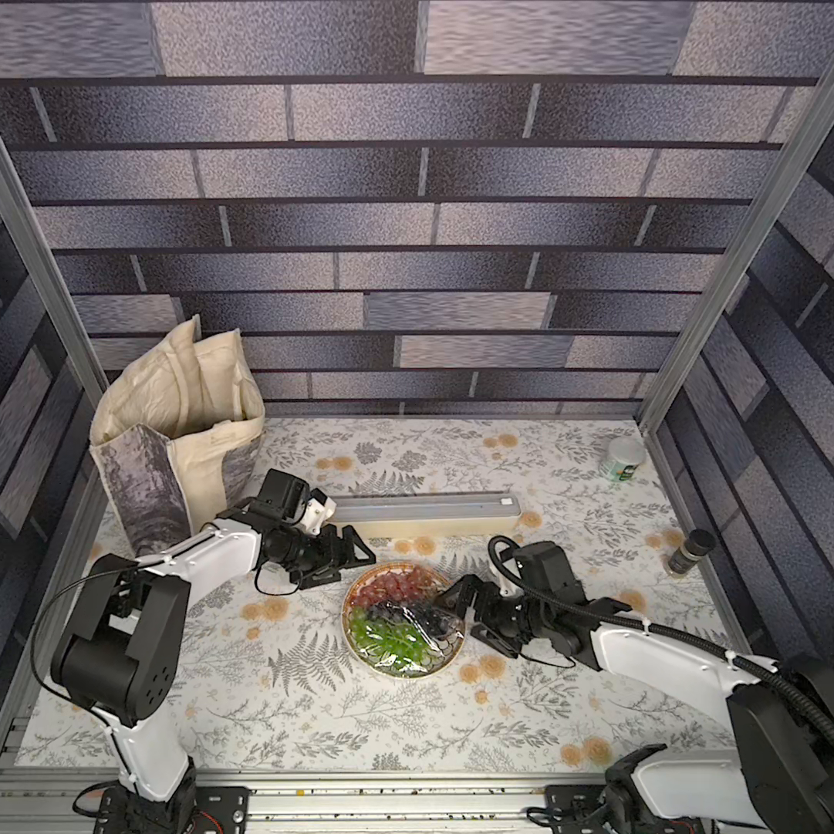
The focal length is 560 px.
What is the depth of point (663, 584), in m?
0.98
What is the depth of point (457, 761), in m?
0.81
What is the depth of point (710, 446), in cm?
106.5
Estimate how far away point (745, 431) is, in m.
0.97
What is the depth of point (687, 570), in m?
0.98
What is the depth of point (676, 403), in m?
1.20
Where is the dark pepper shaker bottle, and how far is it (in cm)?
(701, 541), 91.8 cm
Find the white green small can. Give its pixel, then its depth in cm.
(625, 454), 108.5 cm
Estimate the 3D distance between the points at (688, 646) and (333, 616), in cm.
54.1
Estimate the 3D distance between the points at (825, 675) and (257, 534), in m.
0.56
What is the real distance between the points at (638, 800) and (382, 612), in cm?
40.8
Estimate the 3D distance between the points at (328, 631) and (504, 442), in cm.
55.9
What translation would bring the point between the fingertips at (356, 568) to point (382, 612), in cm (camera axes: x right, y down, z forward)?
4.1, 6.8, -1.5
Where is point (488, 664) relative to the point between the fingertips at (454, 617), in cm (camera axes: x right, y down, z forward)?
5.7, 7.7, 0.8
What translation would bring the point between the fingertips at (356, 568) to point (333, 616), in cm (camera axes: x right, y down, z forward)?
-3.9, 8.6, 3.0
